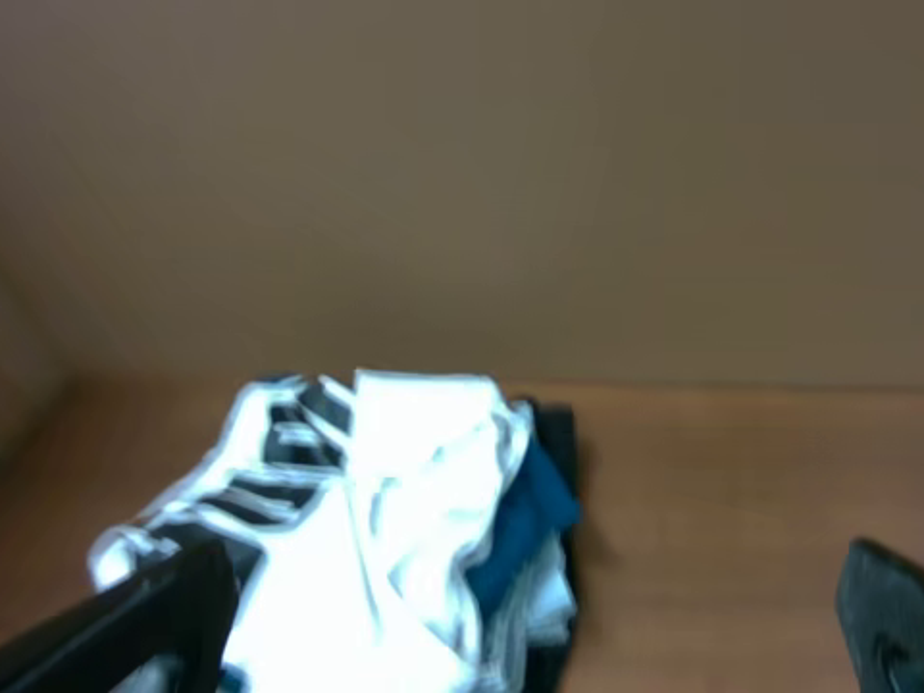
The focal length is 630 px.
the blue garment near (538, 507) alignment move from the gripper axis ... 0.3 cm to the left, then 23.2 cm down
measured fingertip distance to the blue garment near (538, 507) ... 37.1 cm
